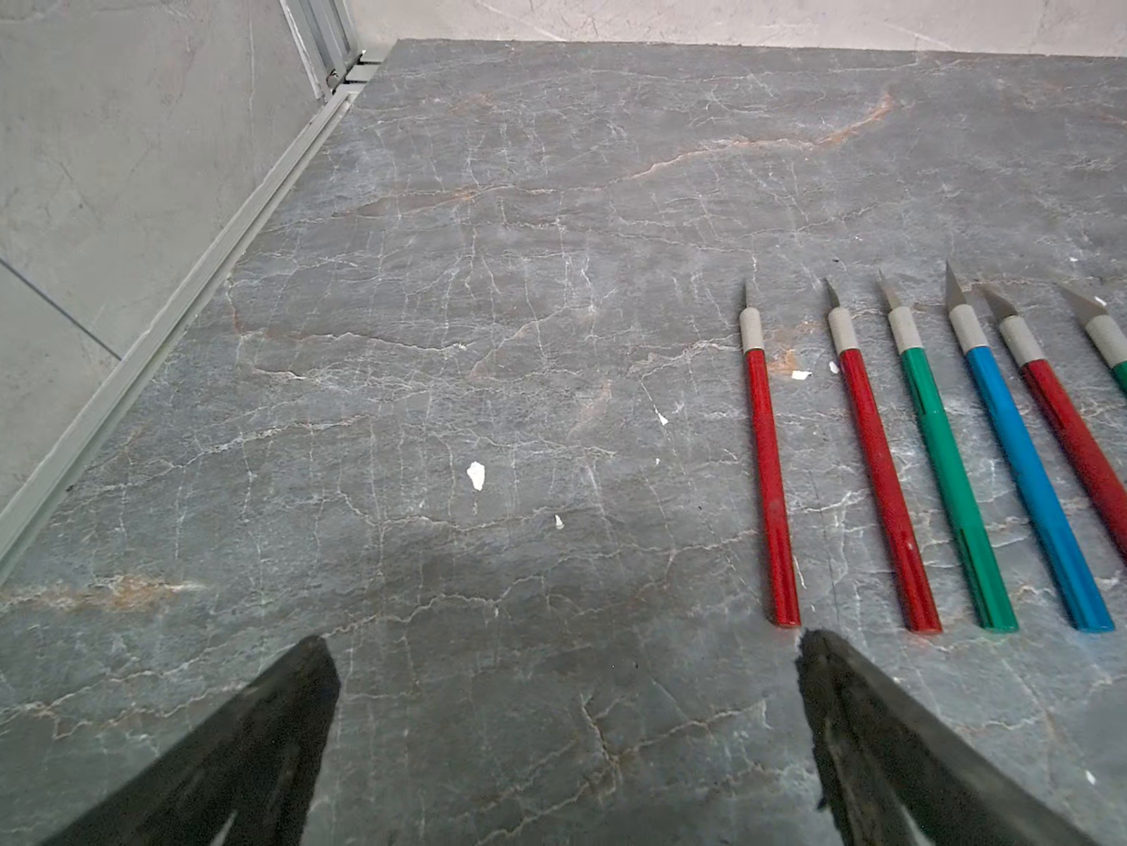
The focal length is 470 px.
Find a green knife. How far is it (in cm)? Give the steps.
Position in the image: (942, 448)
Edge pixels: (885, 282), (1001, 630)
Apparent size = √((1001 - 885)² + (630 - 282)²) = 367 px
True size ≈ 12.8 cm
Distance = focal length × true size / apparent size = 470 × 12.8 / 367 = 16.4 cm
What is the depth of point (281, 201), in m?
0.260
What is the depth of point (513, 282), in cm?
21.9
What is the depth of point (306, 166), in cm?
27.6
